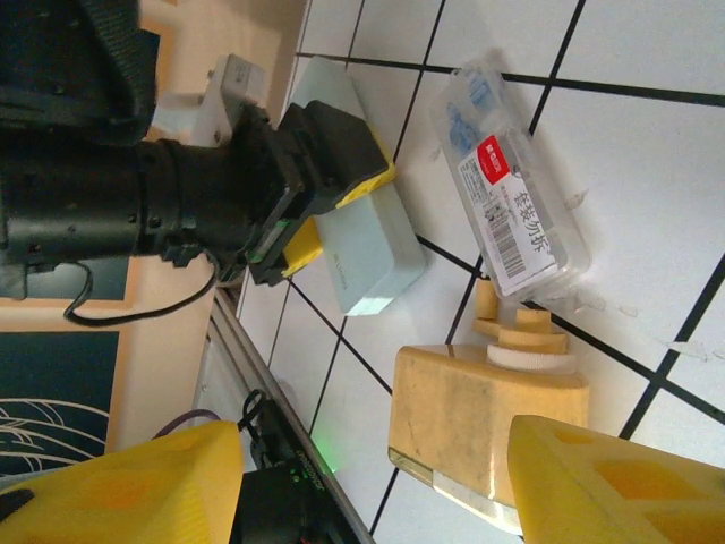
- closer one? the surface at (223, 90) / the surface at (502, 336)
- the surface at (502, 336)
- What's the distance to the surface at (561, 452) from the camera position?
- 72 millimetres
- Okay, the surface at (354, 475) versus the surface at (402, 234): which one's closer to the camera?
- the surface at (402, 234)
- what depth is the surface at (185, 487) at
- 68 millimetres
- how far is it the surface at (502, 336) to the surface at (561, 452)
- 117 millimetres
